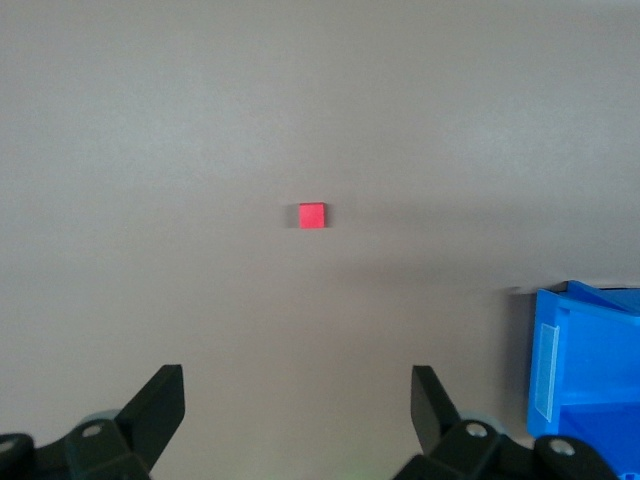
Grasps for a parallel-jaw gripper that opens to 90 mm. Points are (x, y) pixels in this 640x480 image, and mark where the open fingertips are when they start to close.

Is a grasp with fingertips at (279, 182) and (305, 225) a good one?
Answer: No

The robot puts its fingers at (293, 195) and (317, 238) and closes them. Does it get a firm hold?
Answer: Yes

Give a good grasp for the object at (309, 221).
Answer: [[293, 214], [329, 213]]

